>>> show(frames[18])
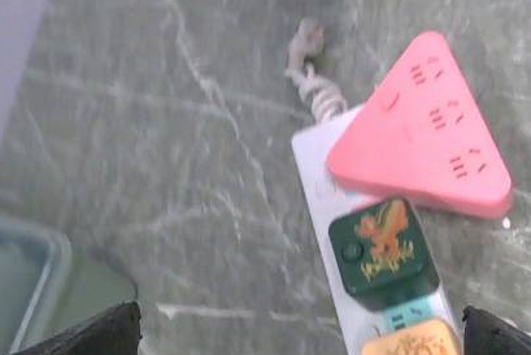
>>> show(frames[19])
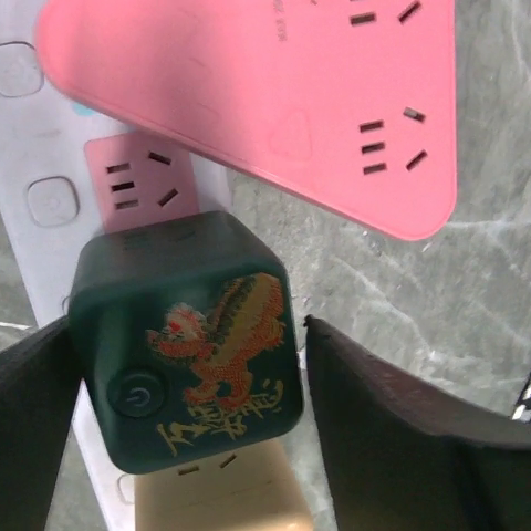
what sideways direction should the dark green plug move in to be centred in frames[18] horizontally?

Left

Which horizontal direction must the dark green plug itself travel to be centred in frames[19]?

Right

